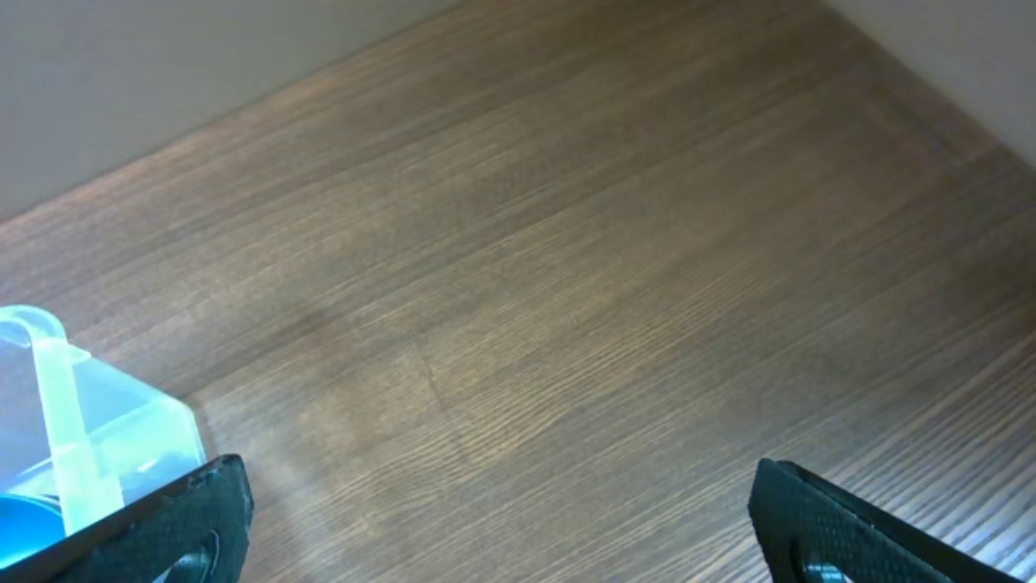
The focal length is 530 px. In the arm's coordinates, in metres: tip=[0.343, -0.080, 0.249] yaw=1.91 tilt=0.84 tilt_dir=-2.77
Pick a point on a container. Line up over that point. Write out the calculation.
Container: at (99, 434)
Spot straight below the gripper: (528, 508)
Error right in the image ≈ -0.211 m
Error up in the image ≈ 0.030 m
Image right, in the arm's axes = (cos(yaw), sin(yaw)) = (cos(1.91), sin(1.91)) = (-0.333, 0.943)
Image up, in the arm's axes = (-sin(yaw), cos(yaw)) = (-0.943, -0.333)
Move = error right × image right + error up × image up = -0.211 × (-0.333, 0.943) + 0.030 × (-0.943, -0.333) = (0.042, -0.209) m
Goal = tip + move = (0.343, -0.080) + (0.042, -0.209) = (0.385, -0.289) m
Distance to move = √(0.042² + (-0.209)²) = 0.213 m
Already lined up (within 0.02 m)? 0.213 ≥ 0.02, so no
